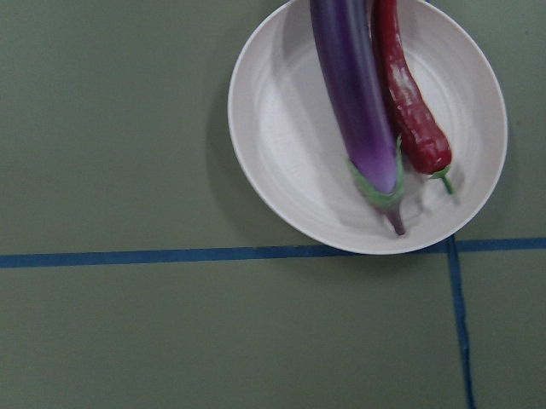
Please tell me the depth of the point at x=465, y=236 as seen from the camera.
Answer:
337 millimeters
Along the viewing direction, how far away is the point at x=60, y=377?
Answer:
302 millimeters
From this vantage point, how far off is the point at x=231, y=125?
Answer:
303 millimeters
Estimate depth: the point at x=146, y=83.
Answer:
338 millimeters
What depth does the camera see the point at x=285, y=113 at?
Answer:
334 millimeters
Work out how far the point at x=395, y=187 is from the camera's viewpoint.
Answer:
307 millimeters
